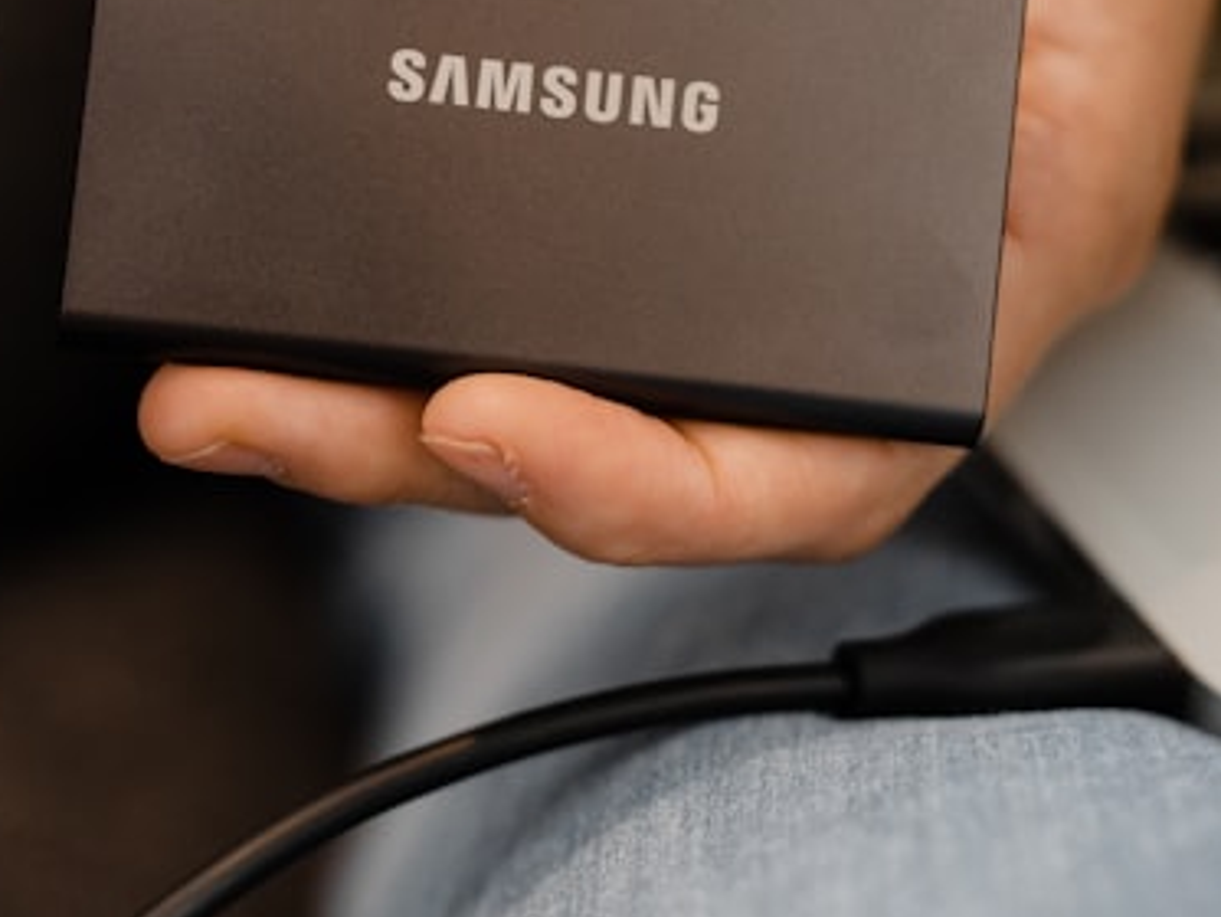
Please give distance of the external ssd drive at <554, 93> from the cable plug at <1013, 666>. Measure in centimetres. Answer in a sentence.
My estimate is 6.9 cm.
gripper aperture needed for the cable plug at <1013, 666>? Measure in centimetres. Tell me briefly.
1.0 cm wide.
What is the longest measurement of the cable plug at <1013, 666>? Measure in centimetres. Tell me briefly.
About 3.3 cm.
